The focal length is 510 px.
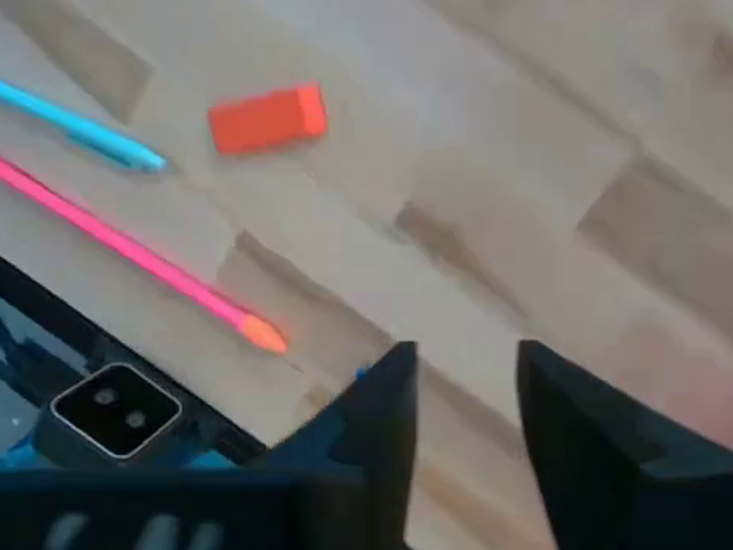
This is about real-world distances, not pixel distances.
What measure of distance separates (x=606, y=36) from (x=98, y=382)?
0.269 m

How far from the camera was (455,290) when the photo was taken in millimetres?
223

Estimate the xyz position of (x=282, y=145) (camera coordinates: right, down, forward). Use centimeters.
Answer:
(-3.6, -5.7, 22.9)

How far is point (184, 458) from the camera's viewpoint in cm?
27.0

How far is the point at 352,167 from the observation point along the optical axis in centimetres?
22.2

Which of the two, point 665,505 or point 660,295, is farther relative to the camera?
point 660,295

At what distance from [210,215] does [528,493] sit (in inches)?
7.99

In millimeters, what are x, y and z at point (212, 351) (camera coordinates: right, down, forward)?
(-78, 39, 268)

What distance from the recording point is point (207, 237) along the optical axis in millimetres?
252

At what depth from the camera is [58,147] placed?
0.858ft

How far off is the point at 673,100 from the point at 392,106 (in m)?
0.110

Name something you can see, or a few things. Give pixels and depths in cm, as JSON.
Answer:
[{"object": "pink pencil", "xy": [136, 260], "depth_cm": 26.0}, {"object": "orange-red eraser", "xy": [268, 120], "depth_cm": 22.3}, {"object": "light blue pencil", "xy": [42, 108], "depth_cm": 25.2}]

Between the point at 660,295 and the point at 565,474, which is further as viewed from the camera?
the point at 660,295

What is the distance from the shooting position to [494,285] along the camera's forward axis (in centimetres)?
21.8

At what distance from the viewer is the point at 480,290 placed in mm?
220

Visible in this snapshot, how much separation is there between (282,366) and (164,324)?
0.218 feet

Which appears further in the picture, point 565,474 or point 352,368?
point 352,368

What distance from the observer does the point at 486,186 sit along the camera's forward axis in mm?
208
